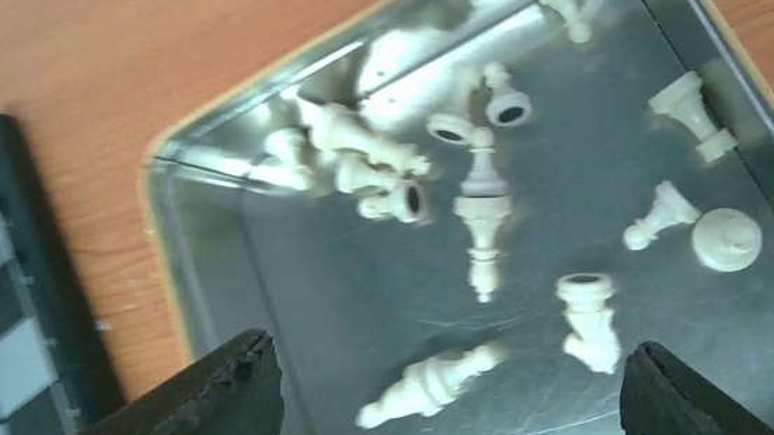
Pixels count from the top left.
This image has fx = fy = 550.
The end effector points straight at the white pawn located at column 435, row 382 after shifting 0.3 in left and 2.9 in down.
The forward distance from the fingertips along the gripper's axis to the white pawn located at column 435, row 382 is 2.4 in.
